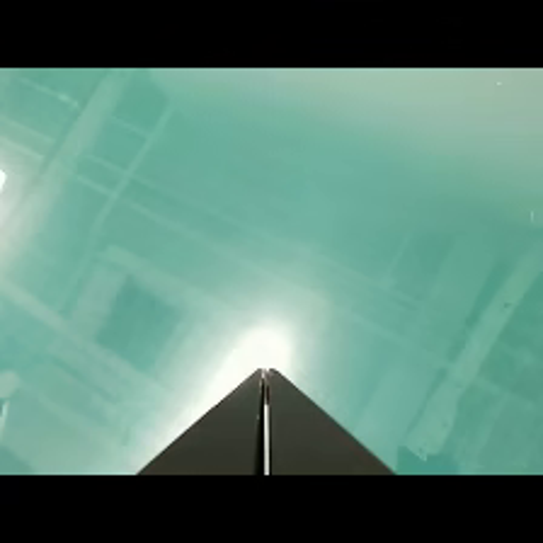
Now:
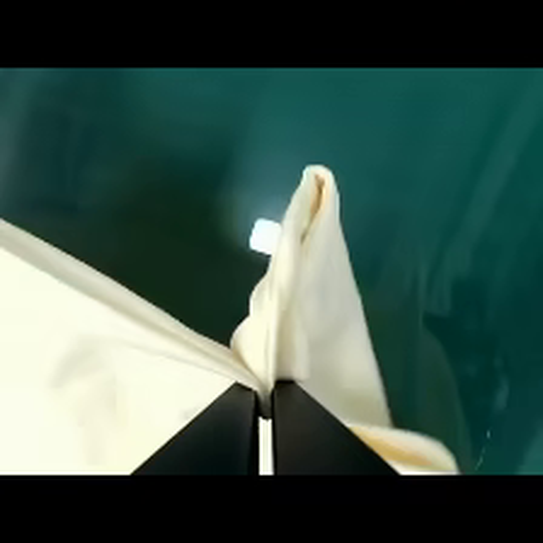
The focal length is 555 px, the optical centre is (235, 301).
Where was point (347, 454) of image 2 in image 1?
on the gripper
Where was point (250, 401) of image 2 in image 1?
on the gripper
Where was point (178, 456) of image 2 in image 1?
on the gripper
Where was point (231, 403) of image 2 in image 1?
on the gripper
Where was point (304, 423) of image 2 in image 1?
on the gripper
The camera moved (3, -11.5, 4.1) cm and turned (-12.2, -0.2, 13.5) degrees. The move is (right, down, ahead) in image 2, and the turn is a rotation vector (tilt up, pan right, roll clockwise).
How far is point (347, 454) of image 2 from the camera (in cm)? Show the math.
Same point in image 1: it moves with the camera, so can't triangulate
Depth by eye ≈ 11.0 cm
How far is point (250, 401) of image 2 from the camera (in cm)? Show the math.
Same point in image 1: it moves with the camera, so can't triangulate
Depth by eye ≈ 14.0 cm
